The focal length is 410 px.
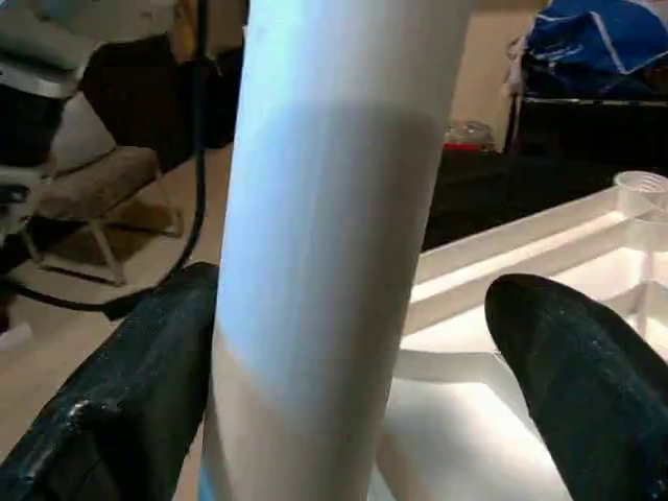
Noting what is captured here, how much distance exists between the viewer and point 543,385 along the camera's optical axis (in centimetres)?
7.9

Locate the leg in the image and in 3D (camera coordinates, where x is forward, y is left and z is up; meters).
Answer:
(324,208), at (0.063, 0.002, 0.007)

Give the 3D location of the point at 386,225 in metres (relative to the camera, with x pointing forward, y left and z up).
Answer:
(0.067, -0.008, 0.004)

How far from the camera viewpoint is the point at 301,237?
0.211 feet

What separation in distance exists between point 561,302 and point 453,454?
20.1 centimetres

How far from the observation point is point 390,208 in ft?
0.217

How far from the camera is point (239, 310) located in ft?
0.230

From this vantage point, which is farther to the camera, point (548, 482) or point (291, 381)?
point (548, 482)

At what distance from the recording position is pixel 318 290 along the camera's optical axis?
6.6cm

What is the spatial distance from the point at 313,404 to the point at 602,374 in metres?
0.048

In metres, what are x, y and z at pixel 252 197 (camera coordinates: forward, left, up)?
(0.067, 0.014, 0.009)

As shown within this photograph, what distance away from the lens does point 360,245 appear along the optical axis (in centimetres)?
6.6

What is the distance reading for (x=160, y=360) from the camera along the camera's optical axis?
0.065 meters

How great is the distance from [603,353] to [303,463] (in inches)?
2.15

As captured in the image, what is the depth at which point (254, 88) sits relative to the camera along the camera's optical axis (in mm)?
65

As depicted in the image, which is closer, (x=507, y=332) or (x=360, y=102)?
(x=360, y=102)

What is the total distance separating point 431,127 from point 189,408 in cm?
6.4

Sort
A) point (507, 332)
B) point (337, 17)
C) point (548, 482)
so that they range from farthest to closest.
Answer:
point (548, 482), point (507, 332), point (337, 17)
